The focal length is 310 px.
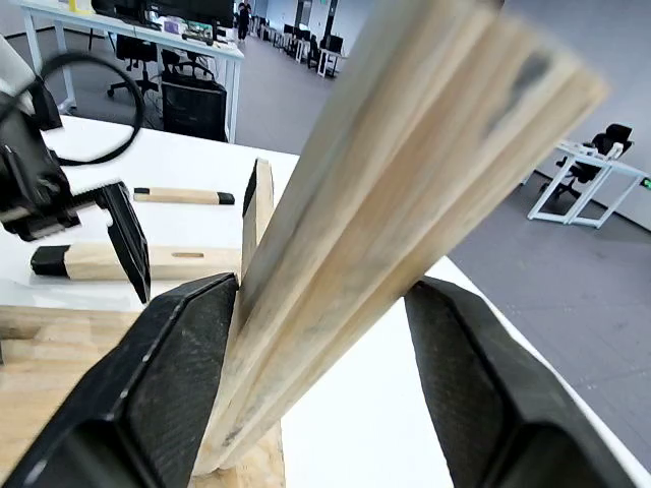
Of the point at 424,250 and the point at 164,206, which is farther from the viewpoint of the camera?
the point at 164,206

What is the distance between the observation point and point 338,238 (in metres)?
0.07

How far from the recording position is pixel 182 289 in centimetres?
7.5

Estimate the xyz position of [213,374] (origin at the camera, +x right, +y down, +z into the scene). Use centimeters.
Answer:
(-2.7, 2.8, 7.8)

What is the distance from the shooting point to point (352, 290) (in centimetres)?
7.7

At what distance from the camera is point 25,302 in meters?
0.25

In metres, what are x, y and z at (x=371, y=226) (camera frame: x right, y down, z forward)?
(0.011, -0.008, 0.066)

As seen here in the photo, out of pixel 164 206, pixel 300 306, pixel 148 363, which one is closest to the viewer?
pixel 148 363

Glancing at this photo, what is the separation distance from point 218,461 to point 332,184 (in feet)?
0.47

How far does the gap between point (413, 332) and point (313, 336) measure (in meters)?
0.03

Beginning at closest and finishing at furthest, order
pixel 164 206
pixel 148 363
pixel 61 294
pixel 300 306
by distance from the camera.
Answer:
pixel 148 363 < pixel 300 306 < pixel 61 294 < pixel 164 206

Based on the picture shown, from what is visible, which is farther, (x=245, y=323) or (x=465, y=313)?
(x=245, y=323)

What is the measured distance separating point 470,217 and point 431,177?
0.02m

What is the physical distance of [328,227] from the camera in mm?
68

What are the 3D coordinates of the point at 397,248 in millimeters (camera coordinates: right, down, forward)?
(17, -4, 70)

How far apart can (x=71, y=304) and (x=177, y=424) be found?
26.9 cm

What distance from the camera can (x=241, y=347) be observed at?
9.7 cm

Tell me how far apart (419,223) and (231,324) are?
0.06m

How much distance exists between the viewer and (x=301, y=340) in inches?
3.50

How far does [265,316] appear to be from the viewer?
0.280ft

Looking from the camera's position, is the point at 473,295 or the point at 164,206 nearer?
the point at 473,295

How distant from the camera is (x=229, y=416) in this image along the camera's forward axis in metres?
0.12
